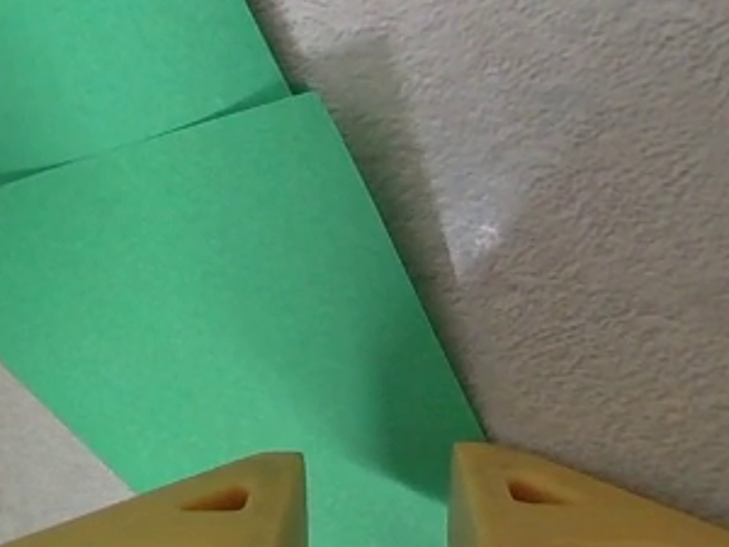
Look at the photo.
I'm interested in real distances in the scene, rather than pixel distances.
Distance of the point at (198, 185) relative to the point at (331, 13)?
3 cm
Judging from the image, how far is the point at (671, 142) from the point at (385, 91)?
3 cm
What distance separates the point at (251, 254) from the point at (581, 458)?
4 cm
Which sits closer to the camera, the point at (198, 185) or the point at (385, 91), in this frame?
the point at (385, 91)
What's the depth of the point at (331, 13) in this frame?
8 cm
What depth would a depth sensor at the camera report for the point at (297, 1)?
9 cm
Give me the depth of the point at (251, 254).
10 cm
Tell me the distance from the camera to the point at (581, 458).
9 cm
